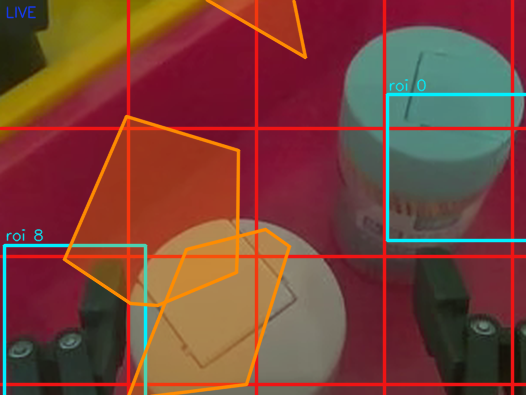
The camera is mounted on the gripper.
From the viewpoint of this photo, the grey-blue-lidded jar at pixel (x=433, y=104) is 18.1 centimeters away.
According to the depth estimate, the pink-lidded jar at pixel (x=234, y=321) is 14.9 centimeters from the camera.
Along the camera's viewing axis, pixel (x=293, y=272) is 15.5 centimeters out.
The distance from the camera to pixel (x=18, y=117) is 19.7 centimeters.
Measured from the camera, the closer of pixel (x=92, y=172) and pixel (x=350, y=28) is pixel (x=92, y=172).
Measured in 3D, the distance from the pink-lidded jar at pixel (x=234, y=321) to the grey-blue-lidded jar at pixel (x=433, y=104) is 7.9 centimeters.
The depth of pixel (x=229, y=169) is 26.8 centimeters.
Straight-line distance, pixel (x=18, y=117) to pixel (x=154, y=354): 9.1 centimeters.
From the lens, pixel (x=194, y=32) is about 21.9 centimeters away.
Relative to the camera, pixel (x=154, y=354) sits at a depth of 14.6 centimeters.
